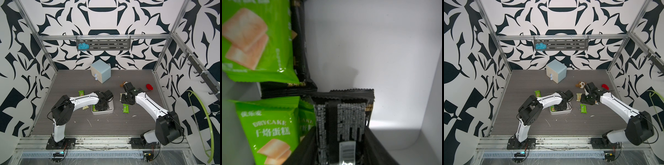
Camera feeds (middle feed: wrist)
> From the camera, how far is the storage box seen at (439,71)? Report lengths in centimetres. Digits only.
8.3
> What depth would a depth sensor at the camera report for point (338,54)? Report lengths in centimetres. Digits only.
8.5
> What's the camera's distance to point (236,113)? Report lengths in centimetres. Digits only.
7.9
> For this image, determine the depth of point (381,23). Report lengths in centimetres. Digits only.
7.7
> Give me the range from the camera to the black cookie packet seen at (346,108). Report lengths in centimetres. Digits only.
6.6
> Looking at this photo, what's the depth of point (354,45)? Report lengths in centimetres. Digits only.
8.3
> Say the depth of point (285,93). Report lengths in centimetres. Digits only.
8.4
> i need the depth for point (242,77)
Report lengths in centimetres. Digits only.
6.6
